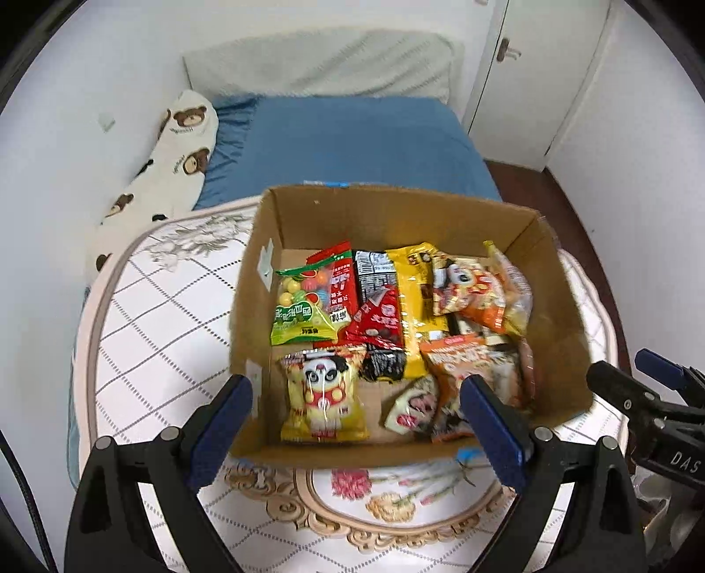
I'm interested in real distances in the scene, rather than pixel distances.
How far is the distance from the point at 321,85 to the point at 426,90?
573mm

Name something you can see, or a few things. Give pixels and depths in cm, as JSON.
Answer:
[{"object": "green candy bag", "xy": [300, 311], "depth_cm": 26.2}, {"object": "blue bed", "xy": [353, 141], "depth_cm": 96.5}, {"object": "bear-print pillow", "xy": [176, 154], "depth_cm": 81.4}, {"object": "yellow panda packet", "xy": [324, 397], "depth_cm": 23.1}]

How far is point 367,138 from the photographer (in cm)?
97.8

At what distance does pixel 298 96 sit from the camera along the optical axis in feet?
3.69

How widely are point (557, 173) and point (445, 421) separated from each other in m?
2.28

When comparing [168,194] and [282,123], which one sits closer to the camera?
[168,194]

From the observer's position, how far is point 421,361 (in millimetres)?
264

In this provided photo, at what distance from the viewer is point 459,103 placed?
1254mm

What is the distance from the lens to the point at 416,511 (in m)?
0.22

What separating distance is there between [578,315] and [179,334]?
43.6 centimetres

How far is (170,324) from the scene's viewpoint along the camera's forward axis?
25.2cm

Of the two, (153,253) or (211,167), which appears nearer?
(153,253)

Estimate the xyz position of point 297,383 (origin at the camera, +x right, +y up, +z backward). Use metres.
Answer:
(-0.052, -0.079, -0.238)

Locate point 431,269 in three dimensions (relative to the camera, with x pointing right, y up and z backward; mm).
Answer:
(88, 32, -298)

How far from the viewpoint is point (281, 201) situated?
0.858 ft

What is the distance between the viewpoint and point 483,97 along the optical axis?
1.20 meters

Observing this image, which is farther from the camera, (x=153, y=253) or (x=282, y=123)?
(x=282, y=123)

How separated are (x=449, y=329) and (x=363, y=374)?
106 mm
